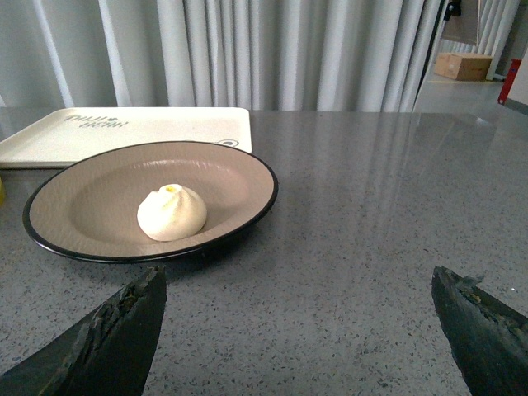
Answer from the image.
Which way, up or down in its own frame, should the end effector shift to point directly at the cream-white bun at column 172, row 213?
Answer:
down
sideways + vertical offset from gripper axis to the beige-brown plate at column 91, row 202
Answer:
left: 17.4 cm / down: 8.8 cm
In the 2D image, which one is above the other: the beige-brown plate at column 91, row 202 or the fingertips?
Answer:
the beige-brown plate at column 91, row 202
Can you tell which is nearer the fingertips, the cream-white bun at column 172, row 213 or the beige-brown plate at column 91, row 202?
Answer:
the cream-white bun
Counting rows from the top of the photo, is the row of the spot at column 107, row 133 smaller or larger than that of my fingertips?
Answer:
smaller
